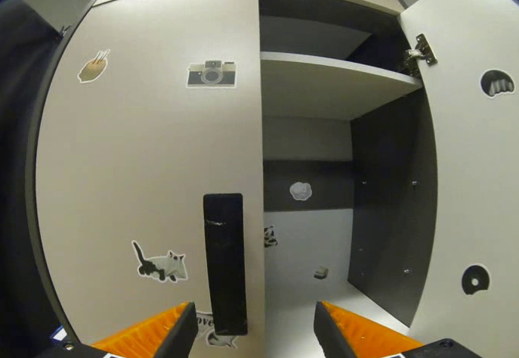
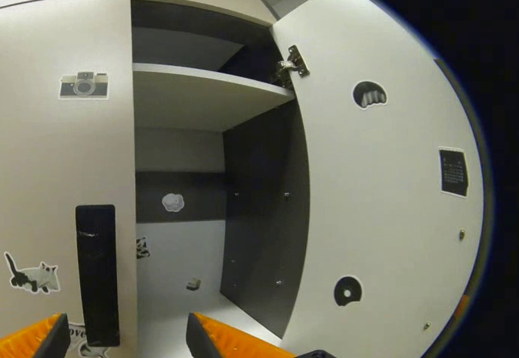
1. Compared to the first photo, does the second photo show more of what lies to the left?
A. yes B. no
B. no
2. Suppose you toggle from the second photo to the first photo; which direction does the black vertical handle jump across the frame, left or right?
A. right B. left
A. right
